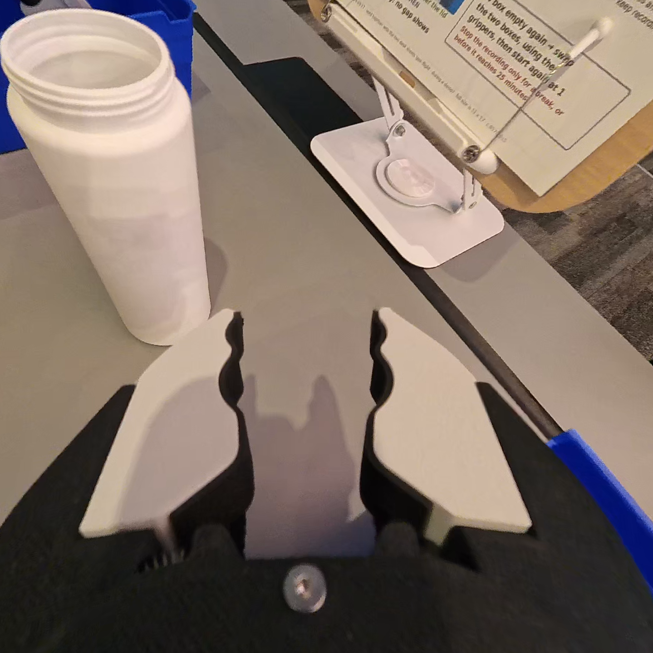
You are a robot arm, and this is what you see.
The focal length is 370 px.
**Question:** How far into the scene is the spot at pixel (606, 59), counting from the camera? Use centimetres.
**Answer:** 23.2

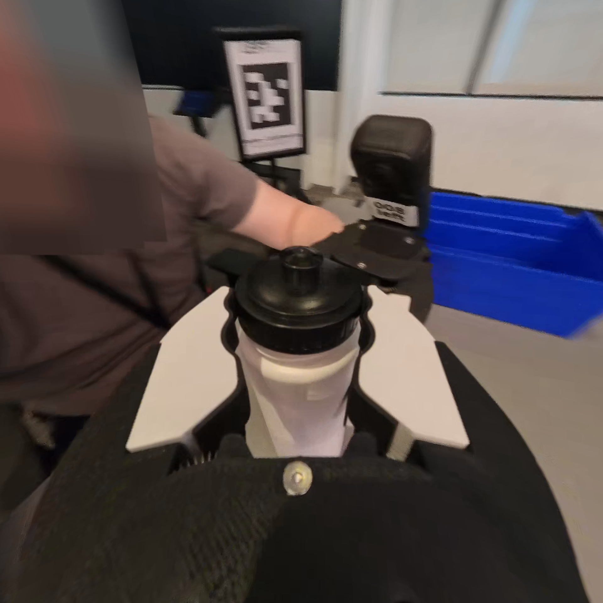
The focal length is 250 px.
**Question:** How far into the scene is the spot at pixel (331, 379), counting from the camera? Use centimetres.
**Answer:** 12.9

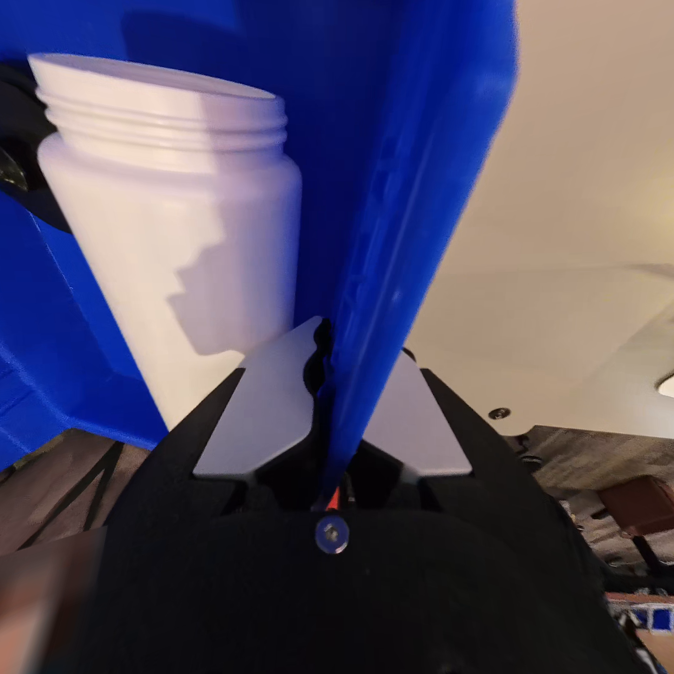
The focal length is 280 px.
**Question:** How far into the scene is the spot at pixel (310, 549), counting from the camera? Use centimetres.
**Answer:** 4.8

